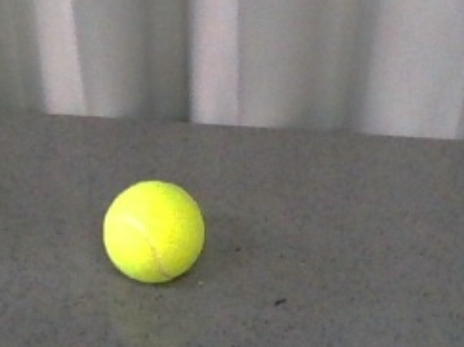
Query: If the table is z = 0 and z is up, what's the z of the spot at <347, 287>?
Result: 0.0 cm
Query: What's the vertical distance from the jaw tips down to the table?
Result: 28.7 cm
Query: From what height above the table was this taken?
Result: 35.6 cm
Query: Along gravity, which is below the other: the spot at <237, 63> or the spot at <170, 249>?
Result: The spot at <170, 249>
